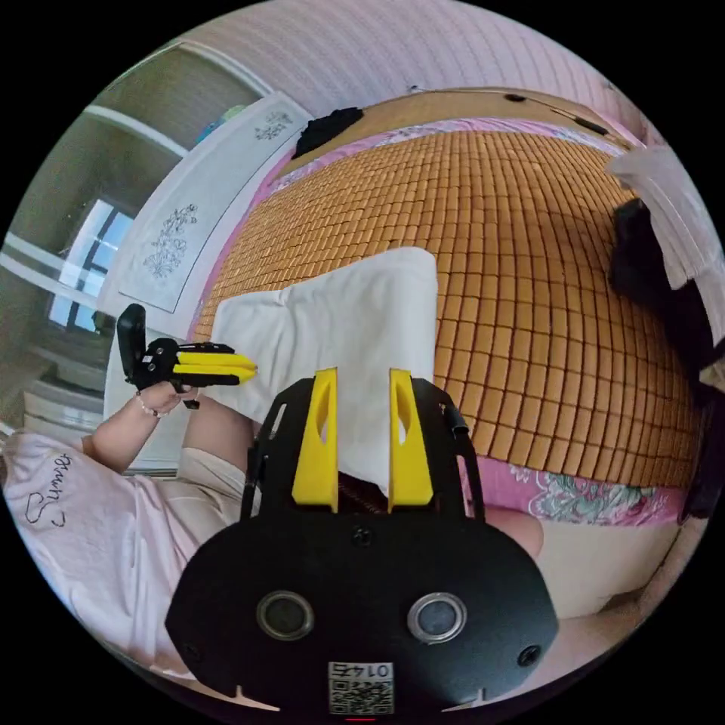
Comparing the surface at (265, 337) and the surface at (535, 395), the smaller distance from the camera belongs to the surface at (535, 395).
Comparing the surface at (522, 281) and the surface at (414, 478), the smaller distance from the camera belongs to the surface at (414, 478).
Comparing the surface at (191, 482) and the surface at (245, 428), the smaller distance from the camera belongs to the surface at (191, 482).
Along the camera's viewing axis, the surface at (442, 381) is 271 millimeters out.
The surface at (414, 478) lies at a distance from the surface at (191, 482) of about 477 millimeters.
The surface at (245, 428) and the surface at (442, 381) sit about 471 millimeters from each other.
